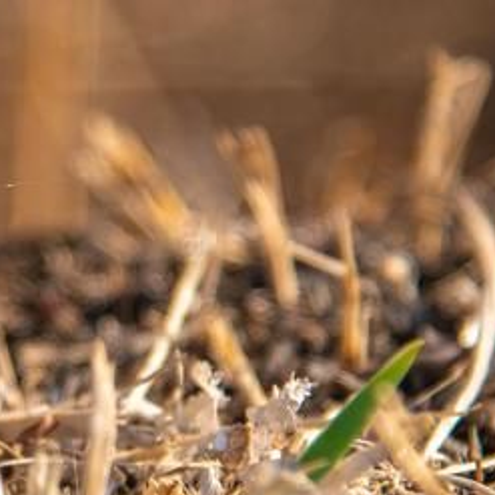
Tell me the distance between the dried grass stalk located at (485, 313) and the golden dried stem located at (443, 143). [centimeters] Just the number. 12.0
Tell me the distance between point (135, 307) and point (49, 25). [centimeters] Just the number. 13.0
Tell me the distance between point (485, 439) and point (295, 345). [centimeters] Just the number. 5.5
